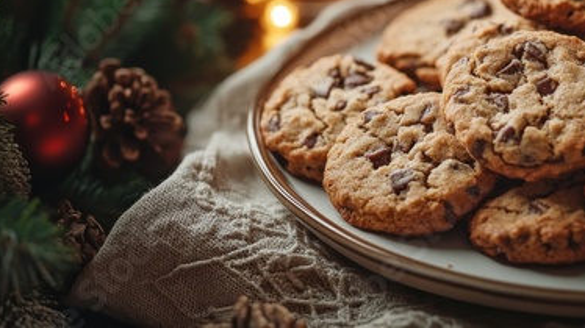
What's the end-to-end length of the red ornament ball seen at 46,122? Measure in inches. Roughly is fine. Digits only. -> 2
Of the chocolate chip cookie seen at 538,105 and the pine cone seen at 133,121, which is a longer way from the camera? -> pine cone
Measure longest side of the pine cone seen at 133,121. Measure in inches. Roughly is fine. Digits only. -> 2
